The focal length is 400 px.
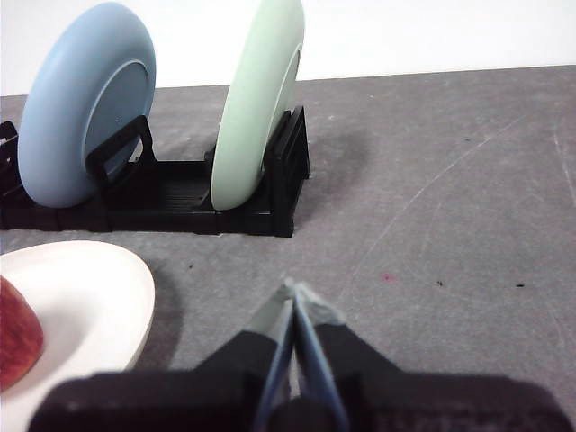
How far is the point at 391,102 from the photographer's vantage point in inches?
23.68

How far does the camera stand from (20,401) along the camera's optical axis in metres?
0.242

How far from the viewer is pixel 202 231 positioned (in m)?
0.373

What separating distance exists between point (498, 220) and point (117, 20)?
14.02 inches

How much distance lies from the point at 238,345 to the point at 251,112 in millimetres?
208

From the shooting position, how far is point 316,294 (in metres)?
0.296

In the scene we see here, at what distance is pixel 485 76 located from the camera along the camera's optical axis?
2.119 ft

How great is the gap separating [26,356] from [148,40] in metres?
0.295

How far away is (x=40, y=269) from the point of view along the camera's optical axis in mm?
327

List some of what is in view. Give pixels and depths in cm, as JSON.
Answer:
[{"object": "apple", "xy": [16, 335], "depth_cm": 23.8}]

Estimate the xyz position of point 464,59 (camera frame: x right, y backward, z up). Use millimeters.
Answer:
(284, -683, 260)

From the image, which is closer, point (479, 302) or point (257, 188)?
point (479, 302)

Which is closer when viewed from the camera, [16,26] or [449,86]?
[449,86]

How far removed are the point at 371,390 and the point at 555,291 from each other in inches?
10.87

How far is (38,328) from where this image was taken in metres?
0.262

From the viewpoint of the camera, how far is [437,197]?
38.1cm

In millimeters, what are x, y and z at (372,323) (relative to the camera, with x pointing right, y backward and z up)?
(51, -269, -72)

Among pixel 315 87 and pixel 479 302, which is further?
pixel 315 87
